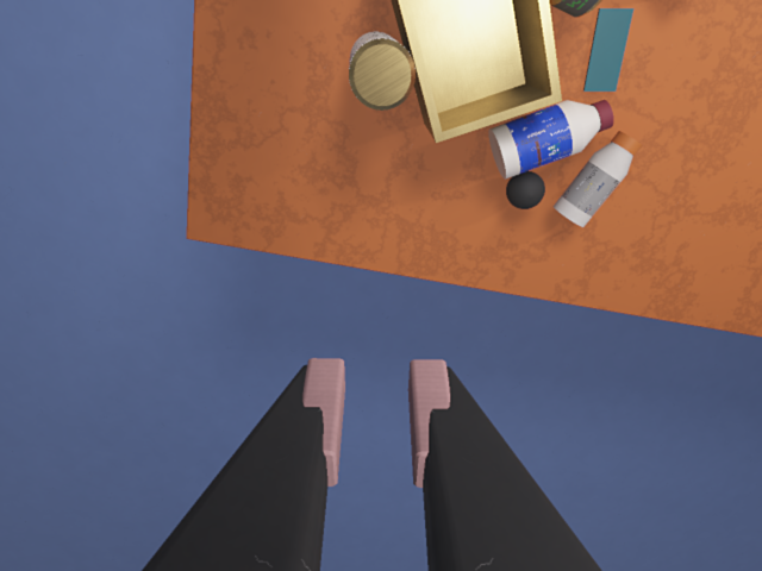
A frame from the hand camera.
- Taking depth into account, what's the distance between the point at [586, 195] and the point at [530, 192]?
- 6.5 cm
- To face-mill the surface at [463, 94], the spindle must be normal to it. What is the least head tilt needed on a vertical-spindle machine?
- 0°
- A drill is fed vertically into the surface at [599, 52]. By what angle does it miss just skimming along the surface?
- 90°
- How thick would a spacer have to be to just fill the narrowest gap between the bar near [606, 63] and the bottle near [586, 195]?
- 4.1 cm
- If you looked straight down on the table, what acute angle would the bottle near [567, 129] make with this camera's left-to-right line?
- 20°
